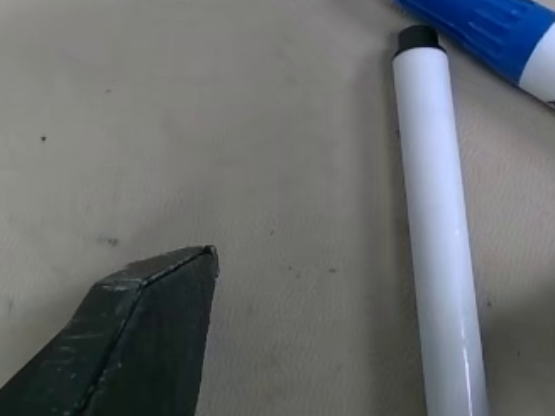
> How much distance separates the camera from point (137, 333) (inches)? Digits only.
2.9
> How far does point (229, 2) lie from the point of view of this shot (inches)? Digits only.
5.5
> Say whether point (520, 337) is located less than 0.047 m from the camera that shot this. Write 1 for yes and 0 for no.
0
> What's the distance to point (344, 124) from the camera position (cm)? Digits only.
12.4
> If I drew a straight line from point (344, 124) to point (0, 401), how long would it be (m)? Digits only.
0.077
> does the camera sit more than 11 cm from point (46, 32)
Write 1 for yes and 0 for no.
1
